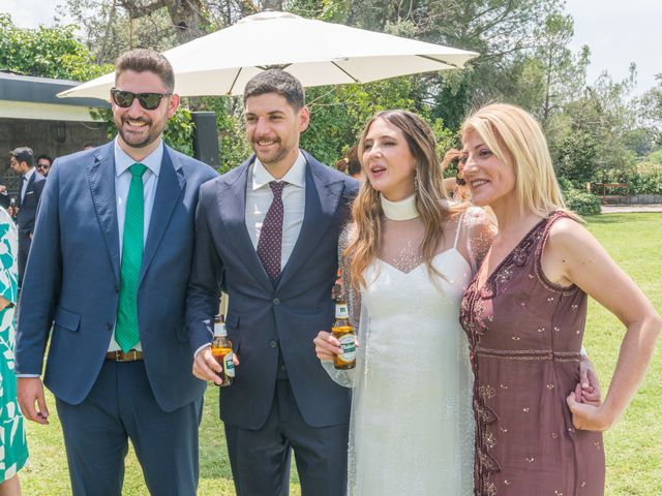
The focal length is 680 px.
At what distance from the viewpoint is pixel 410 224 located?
3.13 m

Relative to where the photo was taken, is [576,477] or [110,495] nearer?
[576,477]

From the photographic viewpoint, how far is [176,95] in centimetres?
340

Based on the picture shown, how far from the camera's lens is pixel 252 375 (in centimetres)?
312

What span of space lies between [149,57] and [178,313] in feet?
3.92

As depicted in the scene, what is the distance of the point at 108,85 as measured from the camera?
7102 millimetres

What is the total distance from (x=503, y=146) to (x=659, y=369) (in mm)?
6077

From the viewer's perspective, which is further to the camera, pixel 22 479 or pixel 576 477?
pixel 22 479

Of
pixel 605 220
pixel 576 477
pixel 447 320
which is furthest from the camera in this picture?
pixel 605 220

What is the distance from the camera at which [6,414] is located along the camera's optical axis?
12.0 ft

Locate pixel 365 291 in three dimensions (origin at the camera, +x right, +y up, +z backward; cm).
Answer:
(16, -20, -307)

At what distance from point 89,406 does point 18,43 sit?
19130mm

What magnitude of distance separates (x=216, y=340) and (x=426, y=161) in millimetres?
1252

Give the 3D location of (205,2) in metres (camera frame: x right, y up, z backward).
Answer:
(-3.22, 6.30, -17.48)

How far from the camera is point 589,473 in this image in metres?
2.52

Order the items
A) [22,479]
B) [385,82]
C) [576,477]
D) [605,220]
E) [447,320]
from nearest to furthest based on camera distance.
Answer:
[576,477] < [447,320] < [22,479] < [385,82] < [605,220]

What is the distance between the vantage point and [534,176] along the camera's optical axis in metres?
2.65

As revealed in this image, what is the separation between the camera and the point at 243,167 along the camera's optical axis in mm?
3252

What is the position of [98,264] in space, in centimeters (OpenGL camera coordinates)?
(-103, -7, -303)

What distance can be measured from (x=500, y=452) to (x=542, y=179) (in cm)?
107

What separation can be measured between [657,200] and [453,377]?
43979mm

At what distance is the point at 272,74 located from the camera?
3.10 metres

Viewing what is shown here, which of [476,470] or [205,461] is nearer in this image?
[476,470]
